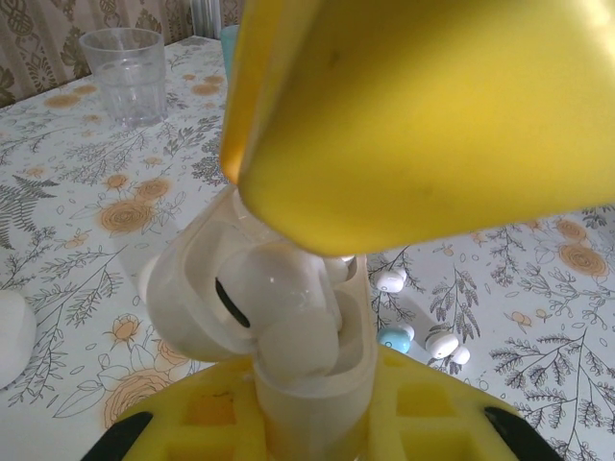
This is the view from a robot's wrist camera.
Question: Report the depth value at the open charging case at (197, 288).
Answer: 56mm

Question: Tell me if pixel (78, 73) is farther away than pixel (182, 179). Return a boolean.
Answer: true

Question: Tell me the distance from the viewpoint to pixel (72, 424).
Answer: 198mm

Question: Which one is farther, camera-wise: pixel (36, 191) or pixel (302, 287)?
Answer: pixel (36, 191)

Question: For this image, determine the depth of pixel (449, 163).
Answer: 31mm

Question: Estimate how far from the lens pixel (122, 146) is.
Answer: 408mm

